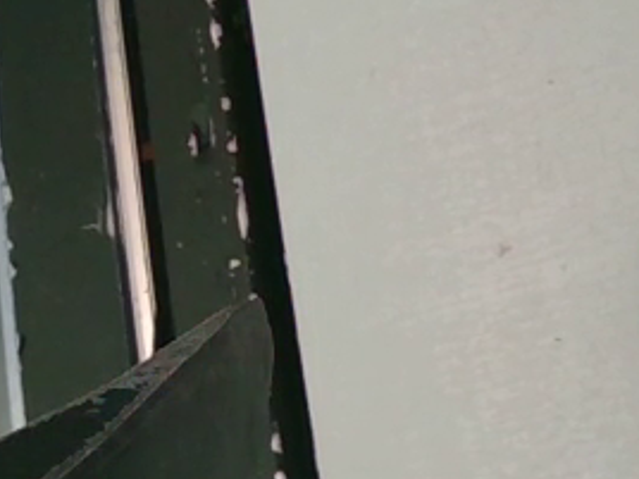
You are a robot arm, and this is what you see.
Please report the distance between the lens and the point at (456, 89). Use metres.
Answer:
0.368m.
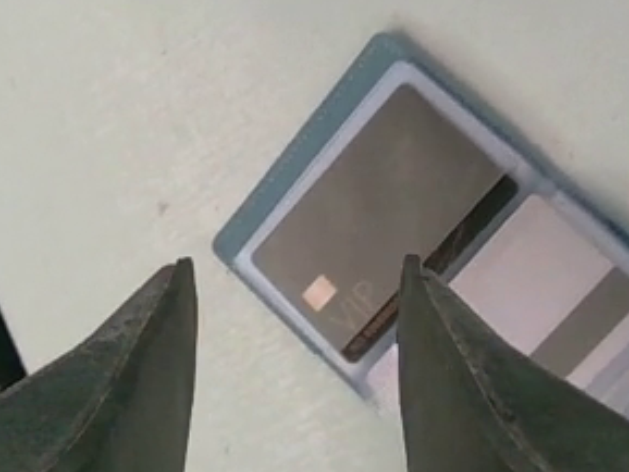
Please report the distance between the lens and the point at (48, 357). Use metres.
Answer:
0.384m.
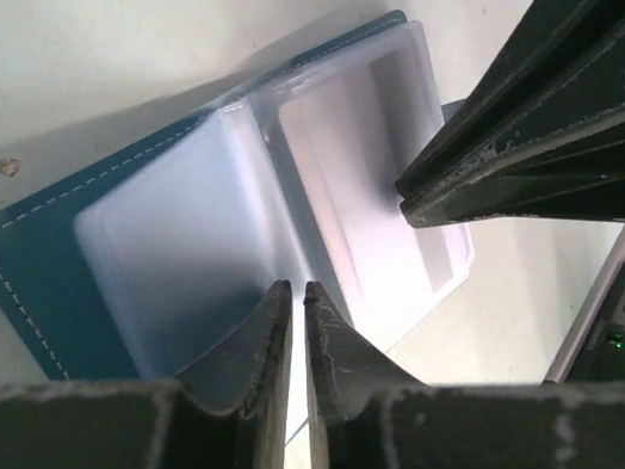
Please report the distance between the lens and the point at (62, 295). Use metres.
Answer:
0.110m.
